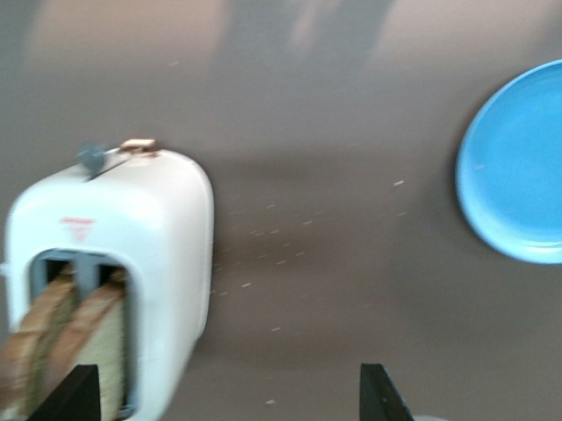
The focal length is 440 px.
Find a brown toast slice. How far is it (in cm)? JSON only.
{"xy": [24, 352], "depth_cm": 28.3}
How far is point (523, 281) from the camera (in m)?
0.472
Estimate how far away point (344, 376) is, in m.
0.517
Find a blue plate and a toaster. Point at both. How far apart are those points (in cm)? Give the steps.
Blue plate: pixel (537, 173), depth ~ 43.6 cm
Toaster: pixel (131, 209), depth ~ 31.1 cm
Offset across the image ~ 36.9 cm
Depth offset = 43.6 - 31.1 = 12.5 cm
Straight-line distance = sqrt(offset across the image**2 + depth offset**2) = sqrt(36.9**2 + 12.5**2) = 39.0 cm
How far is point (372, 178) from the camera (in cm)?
45.4
